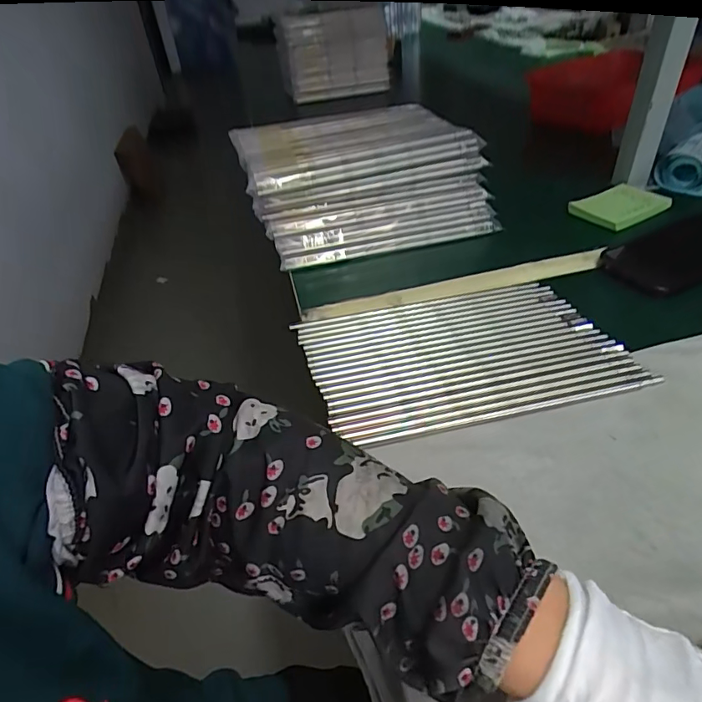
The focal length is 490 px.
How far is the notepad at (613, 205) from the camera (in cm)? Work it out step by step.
Opposite edges: (567, 207), (672, 200)
Actual size ≈ 12.5 cm
Size in the image = sqrt((672 - 567)^2 + (207 - 200)^2) = 105 px
Depth = focal length * actual size / size in the image = 490 * 12.5 / 105 = 58.3 cm
